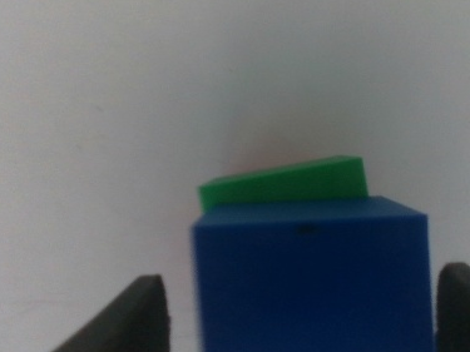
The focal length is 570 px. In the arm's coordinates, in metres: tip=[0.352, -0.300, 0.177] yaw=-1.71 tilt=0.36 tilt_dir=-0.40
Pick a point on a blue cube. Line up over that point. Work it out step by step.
Blue cube: at (313, 306)
Going straight down, the gripper lands at: (307, 315)
Gap right in the image ~ 0.000 m
Gap up in the image ~ 0.004 m
Image right, in the arm's axes = (cos(yaw), sin(yaw)) = (cos(-1.71), sin(-1.71)) = (-0.139, -0.990)
Image up, in the arm's axes = (-sin(yaw), cos(yaw)) = (0.990, -0.139)
Move = gap right * image right + gap up * image up = 0.000 * (-0.139, -0.990) + 0.004 * (0.990, -0.139) = (0.004, -0.001) m
Target = tip + move = (0.352, -0.300) + (0.004, -0.001) = (0.356, -0.301) m
Length of the move = sqrt(0.004**2 + (-0.001)**2) = 0.004 m
Lined up already (within 0.02 m)? 0.004 < 0.02, so yes
